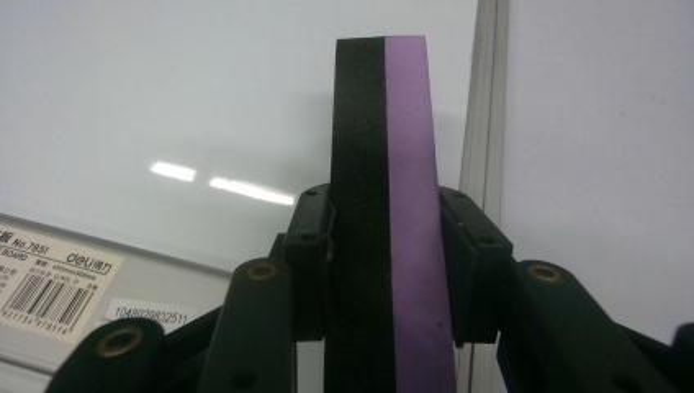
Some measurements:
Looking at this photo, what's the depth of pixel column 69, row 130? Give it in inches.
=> 6 in.
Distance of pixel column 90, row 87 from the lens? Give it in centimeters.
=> 17 cm.
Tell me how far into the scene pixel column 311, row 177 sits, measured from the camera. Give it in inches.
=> 6 in.
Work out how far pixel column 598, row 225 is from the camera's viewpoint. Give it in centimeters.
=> 15 cm.
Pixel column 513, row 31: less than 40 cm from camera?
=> Yes.
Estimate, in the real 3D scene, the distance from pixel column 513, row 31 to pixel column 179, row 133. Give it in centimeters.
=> 19 cm.
